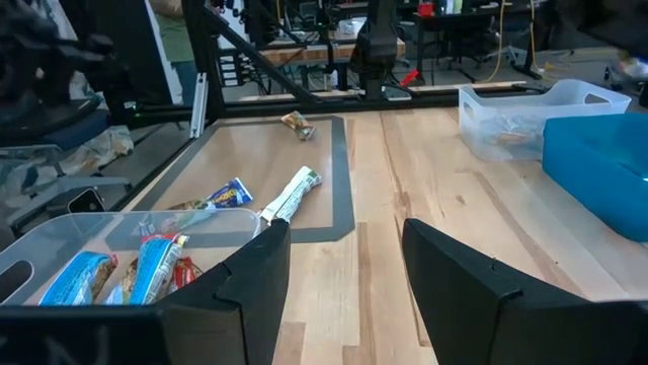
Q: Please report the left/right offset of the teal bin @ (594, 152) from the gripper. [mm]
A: Right by 279 millimeters.
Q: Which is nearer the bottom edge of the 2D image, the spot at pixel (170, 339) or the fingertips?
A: The spot at pixel (170, 339).
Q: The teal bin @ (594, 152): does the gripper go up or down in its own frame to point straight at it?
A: Down.
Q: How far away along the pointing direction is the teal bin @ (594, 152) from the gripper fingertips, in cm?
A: 24.0 centimeters.
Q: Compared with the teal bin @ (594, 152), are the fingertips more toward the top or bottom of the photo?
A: Bottom.
